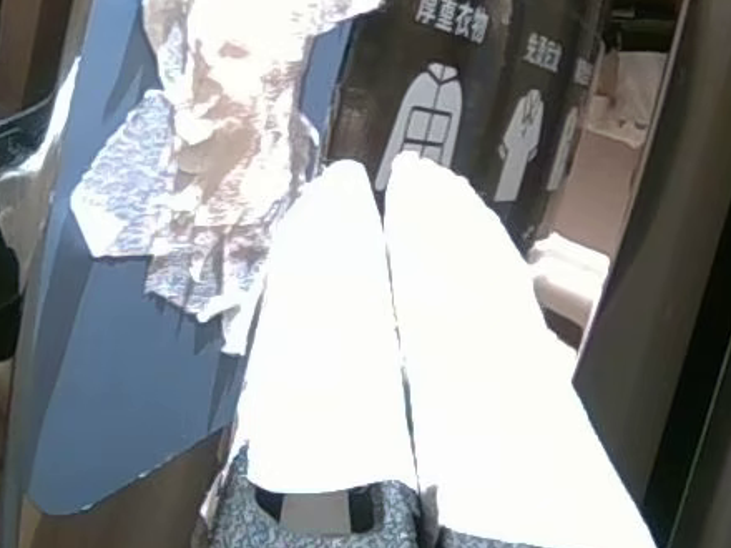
Guess how far the spot at (x=691, y=291) is from the lens. No need to be exact. Use a full sentence.

From where the picture was taken, the spot at (x=691, y=291) is about 64 centimetres away.

How far does the spot at (x=620, y=429) lie from the point of view of this shot? No need to be exact. Use a full sentence.

The depth at the spot at (x=620, y=429) is 65 centimetres.

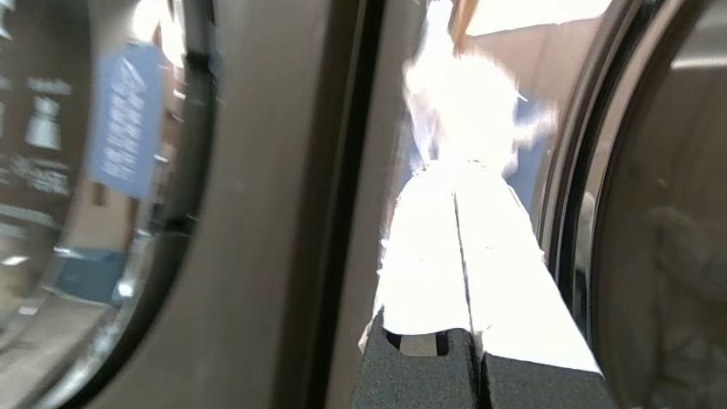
Guess how far the spot at (x=195, y=72) is from the lens. No need to be exact. Use a full sentence.

From where the picture was taken, the spot at (x=195, y=72) is about 38 centimetres away.

How far does the spot at (x=210, y=229) lie from the point of view of this shot? No need to be exact. Use a full sentence.

The depth at the spot at (x=210, y=229) is 38 centimetres.

